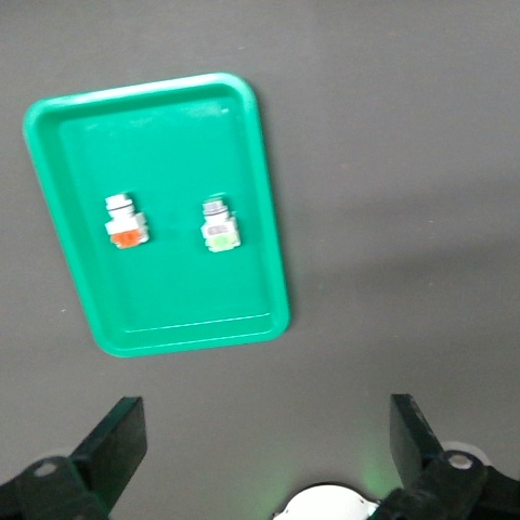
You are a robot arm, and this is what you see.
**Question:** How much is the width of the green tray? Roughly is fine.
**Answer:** roughly 0.26 metres

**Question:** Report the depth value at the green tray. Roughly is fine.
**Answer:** Maybe 0.50 metres.

